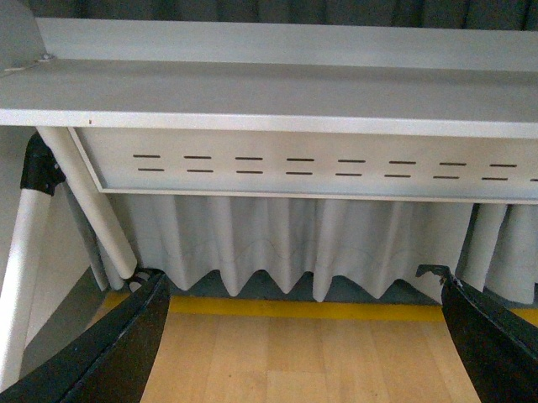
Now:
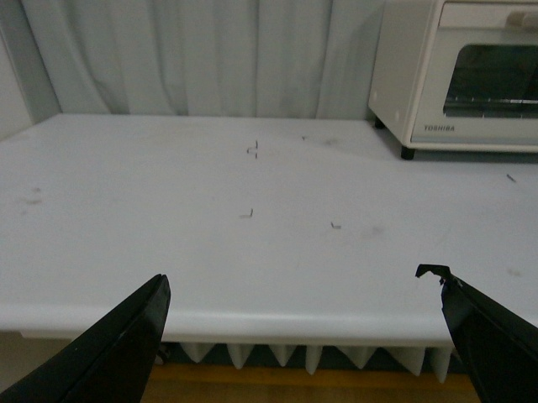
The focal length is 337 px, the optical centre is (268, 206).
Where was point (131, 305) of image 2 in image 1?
on the gripper
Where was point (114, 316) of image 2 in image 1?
on the gripper
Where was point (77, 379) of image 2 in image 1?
on the gripper
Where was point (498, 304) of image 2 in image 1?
on the gripper
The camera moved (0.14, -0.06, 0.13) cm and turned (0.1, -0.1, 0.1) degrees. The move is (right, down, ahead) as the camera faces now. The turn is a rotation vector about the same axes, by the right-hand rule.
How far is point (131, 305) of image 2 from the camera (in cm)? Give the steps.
In image 1: it moves with the camera, so can't triangulate
Depth ≈ 8.3 cm
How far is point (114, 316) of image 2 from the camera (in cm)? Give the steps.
In image 1: it moves with the camera, so can't triangulate
Depth ≈ 7.9 cm
